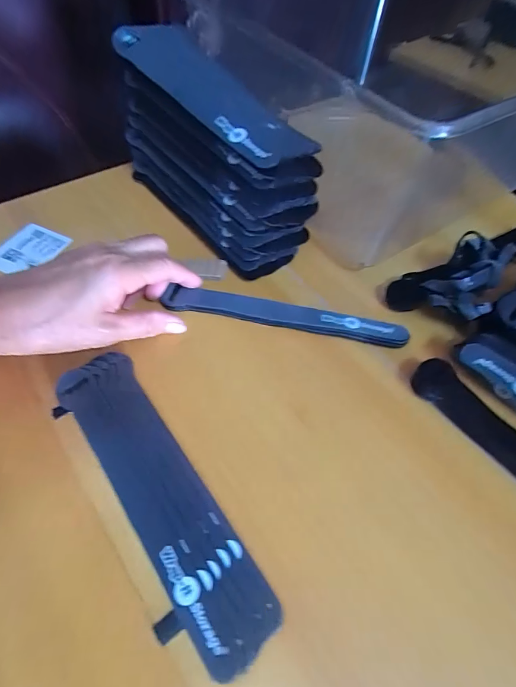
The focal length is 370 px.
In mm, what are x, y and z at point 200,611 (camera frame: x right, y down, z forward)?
(-30, 139, 193)

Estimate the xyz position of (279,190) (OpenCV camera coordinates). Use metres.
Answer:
(0.015, -0.112, 0.273)

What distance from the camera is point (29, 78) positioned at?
1.412 feet

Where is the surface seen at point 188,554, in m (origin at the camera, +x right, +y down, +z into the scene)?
(-0.039, 0.116, 0.206)

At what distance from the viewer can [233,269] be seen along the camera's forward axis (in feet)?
1.075

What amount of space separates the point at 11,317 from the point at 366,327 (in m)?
0.240

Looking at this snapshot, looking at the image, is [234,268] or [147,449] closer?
[147,449]

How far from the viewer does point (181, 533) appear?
211 millimetres

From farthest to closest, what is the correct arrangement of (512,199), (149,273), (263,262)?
1. (512,199)
2. (263,262)
3. (149,273)

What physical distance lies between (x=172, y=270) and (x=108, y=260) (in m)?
0.049

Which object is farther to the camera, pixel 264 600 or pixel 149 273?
pixel 149 273

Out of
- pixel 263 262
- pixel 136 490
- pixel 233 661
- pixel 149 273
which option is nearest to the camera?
pixel 233 661

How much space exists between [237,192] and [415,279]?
16.6 centimetres

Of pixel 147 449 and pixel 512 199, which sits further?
pixel 512 199

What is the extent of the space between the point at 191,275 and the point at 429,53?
2.333 ft

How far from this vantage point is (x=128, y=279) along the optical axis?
24.4 cm

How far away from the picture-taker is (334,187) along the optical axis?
0.427 m

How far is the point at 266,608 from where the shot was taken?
7.71 inches

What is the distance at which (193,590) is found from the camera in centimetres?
19.8

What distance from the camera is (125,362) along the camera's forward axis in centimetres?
27.3

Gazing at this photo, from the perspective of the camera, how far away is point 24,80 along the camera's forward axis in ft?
1.417

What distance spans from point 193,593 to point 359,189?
40.8 centimetres

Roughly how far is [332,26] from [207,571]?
2.218 feet
